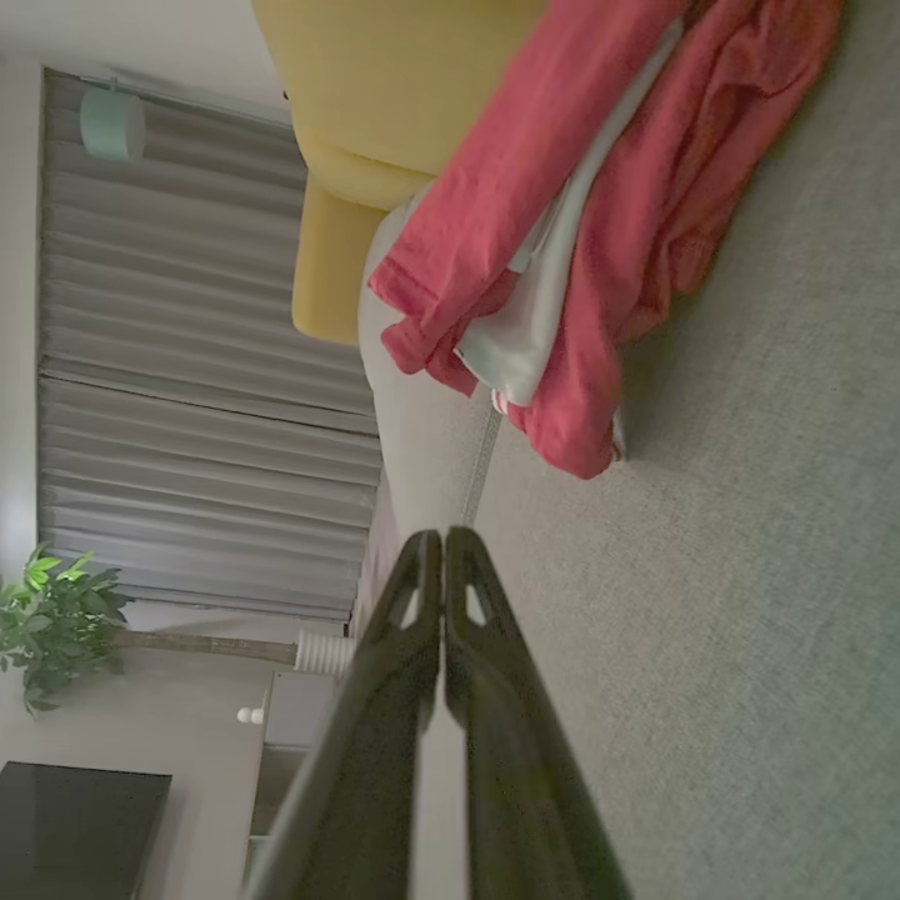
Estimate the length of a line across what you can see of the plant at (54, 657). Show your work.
Physical size ~ 71.5 cm
Edges: (50, 709), (62, 570)
Size in pixels = sqrt((62 - 50)**2 + (709 - 570)**2) = 140 px
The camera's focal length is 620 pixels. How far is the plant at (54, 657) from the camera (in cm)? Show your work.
Depth = focal length * physical size / size in pixels = 620 * 71.5 / 140 = 316.6 cm
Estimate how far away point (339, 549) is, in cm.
407.7
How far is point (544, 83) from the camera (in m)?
0.194
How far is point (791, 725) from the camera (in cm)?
14.1
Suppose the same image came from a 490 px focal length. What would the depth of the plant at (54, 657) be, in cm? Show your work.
Depth = focal length * physical size / size in pixels = 490 * 71.5 / 140 = 250.2 cm
